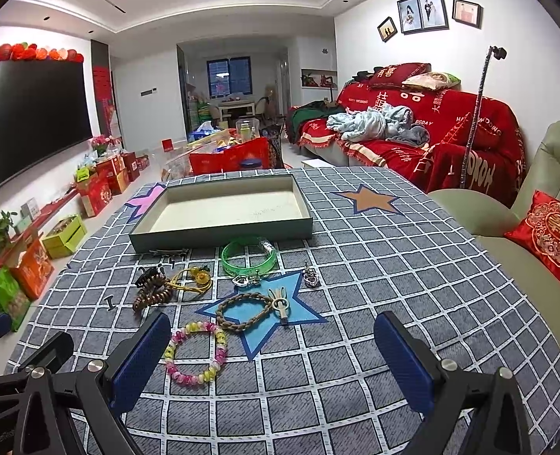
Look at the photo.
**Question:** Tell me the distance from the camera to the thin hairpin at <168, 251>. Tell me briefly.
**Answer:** 0.338 m, roughly.

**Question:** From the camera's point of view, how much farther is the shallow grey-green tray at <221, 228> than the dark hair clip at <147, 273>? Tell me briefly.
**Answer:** Roughly 0.063 m farther from the camera.

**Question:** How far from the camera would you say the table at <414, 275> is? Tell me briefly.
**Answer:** Maybe 0.280 m.

